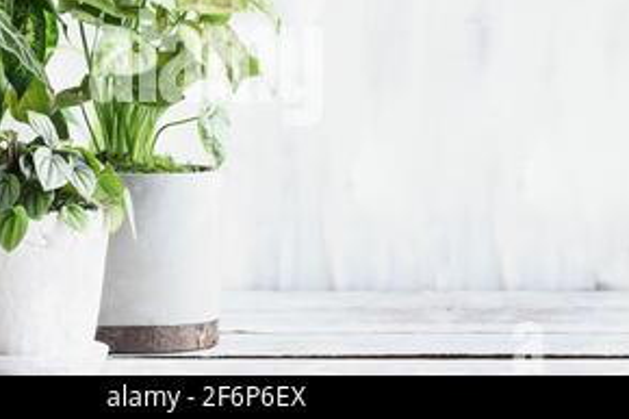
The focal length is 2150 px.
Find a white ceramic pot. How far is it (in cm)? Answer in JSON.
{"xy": [165, 268], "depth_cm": 183.2}
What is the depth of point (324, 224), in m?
2.190
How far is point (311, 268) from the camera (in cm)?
219.4
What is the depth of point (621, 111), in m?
2.199
